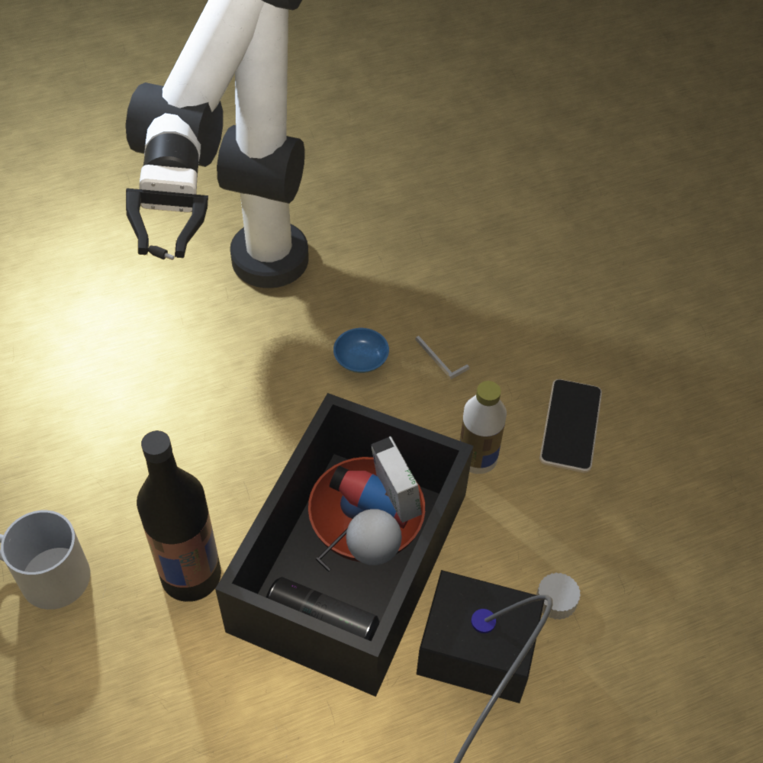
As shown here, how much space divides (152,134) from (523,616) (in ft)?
2.44

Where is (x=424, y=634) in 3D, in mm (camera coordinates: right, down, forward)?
(49, 289, 1231)

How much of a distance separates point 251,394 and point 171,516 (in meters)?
0.37

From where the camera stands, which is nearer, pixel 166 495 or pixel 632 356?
pixel 166 495

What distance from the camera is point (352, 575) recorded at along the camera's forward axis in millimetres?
1358

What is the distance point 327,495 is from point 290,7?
61.3 centimetres

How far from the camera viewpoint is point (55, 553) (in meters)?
1.37

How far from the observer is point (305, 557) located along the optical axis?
53.99 inches

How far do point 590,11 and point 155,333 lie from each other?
1.10 metres

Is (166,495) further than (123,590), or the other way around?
(123,590)

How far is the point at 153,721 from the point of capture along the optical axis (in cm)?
124.5

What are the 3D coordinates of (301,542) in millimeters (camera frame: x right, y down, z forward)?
(-103, 207, 1384)

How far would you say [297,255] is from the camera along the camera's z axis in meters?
1.64

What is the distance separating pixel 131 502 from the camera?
1.42 m

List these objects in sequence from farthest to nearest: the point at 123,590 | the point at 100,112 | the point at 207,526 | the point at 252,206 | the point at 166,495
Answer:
the point at 100,112, the point at 252,206, the point at 123,590, the point at 207,526, the point at 166,495

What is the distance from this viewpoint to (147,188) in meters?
1.29

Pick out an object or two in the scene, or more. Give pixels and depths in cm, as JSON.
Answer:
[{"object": "bottle", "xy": [363, 491], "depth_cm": 133.3}, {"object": "bowl", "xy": [361, 350], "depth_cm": 157.2}]

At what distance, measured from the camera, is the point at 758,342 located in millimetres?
1601
